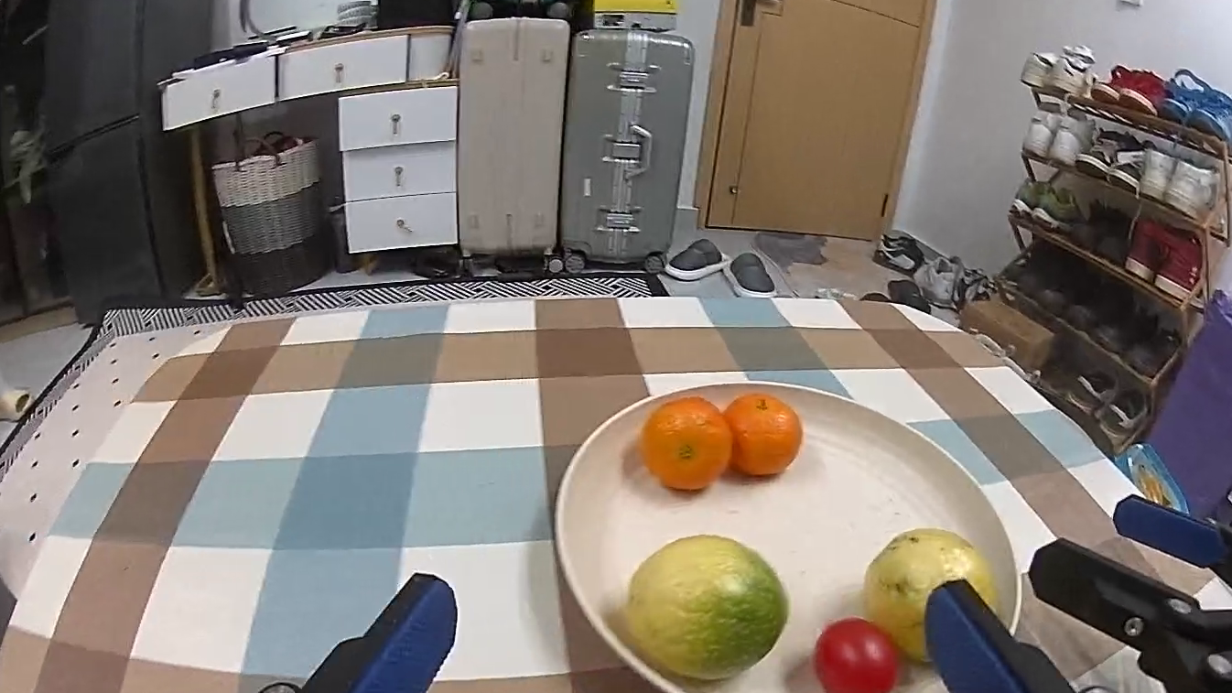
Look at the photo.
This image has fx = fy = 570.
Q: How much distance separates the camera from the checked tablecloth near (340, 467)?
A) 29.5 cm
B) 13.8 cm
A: A
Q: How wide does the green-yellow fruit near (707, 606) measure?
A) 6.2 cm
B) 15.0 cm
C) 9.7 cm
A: A
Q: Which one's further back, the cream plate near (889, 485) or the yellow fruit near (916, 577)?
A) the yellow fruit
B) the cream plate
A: B
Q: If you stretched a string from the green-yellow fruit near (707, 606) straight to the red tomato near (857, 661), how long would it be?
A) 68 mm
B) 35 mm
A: A
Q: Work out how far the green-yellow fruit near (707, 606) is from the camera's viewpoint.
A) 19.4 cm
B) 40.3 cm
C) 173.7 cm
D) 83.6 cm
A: A
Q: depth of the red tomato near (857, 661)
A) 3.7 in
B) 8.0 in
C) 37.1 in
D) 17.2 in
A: B
